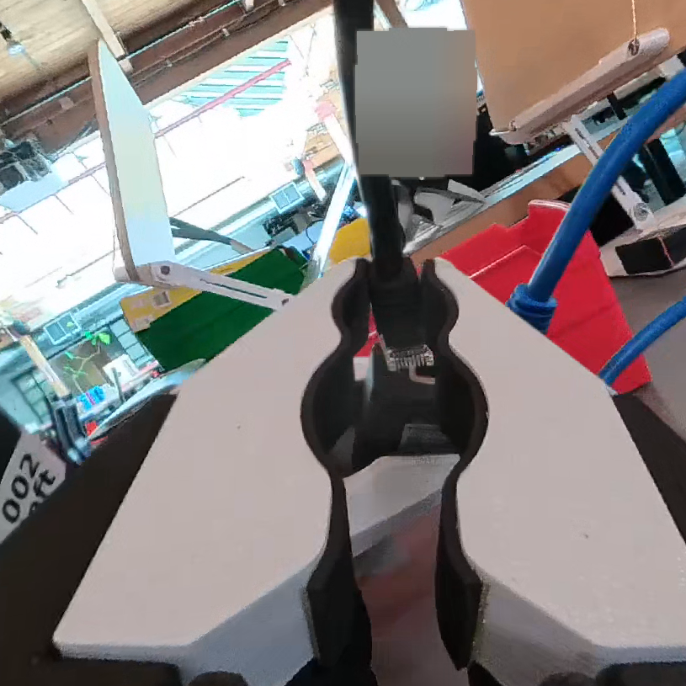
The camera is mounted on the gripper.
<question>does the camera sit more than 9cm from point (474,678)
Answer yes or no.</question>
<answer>yes</answer>
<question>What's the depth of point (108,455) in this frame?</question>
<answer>8.9cm</answer>
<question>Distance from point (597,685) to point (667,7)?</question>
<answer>54.9cm</answer>
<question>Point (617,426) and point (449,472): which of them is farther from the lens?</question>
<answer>point (449,472)</answer>
